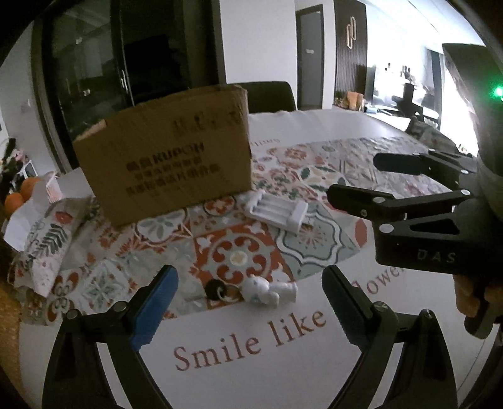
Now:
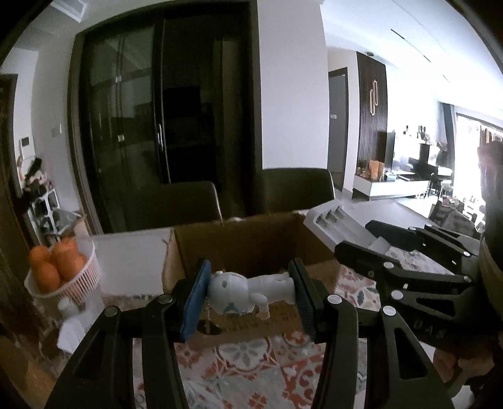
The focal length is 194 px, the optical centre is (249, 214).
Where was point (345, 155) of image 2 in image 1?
[322, 88]
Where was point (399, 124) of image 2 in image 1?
[380, 61]
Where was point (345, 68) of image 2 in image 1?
[320, 5]
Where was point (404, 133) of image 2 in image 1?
[386, 69]
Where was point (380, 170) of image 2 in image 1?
[359, 101]
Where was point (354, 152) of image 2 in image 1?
[331, 84]
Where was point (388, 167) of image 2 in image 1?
[369, 100]
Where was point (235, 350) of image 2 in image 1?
[152, 223]
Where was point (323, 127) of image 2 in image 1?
[291, 55]
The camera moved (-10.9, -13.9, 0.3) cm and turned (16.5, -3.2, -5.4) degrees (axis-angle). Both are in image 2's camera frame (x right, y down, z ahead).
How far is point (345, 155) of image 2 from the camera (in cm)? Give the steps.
Same point in image 1: (322, 88)
Lens distortion: too large to triangulate
Depth ≈ 273.0 cm
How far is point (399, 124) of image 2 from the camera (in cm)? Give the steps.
Same point in image 1: (380, 61)
Lens distortion: too large to triangulate
Depth ≈ 227.7 cm
